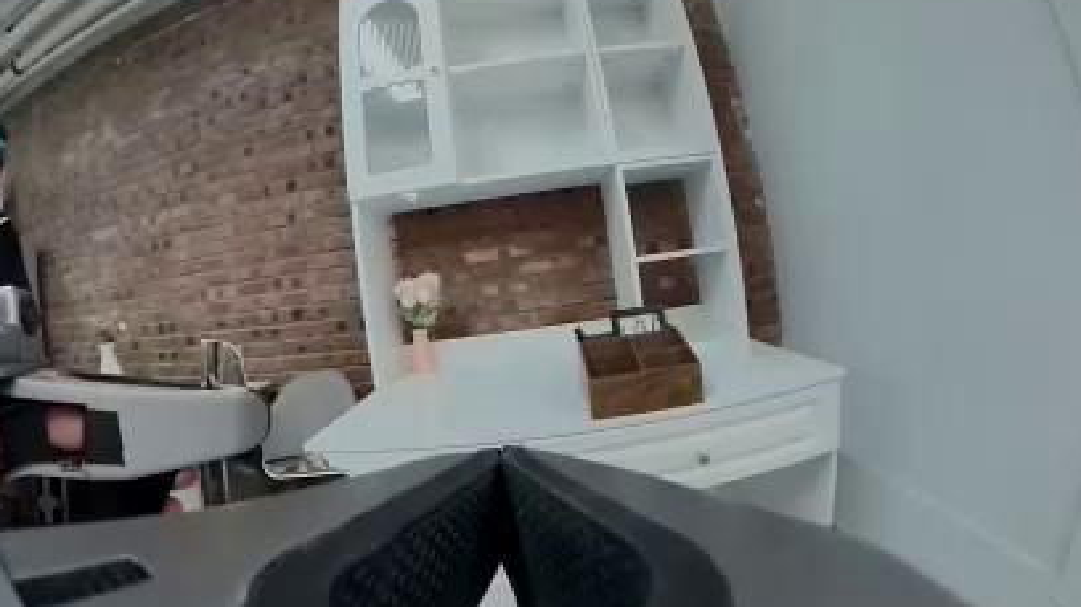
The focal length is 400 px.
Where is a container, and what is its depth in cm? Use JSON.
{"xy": [639, 367], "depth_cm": 66.1}
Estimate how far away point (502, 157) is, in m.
1.264
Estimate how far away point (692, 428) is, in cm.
60.3
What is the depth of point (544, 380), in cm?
92.9
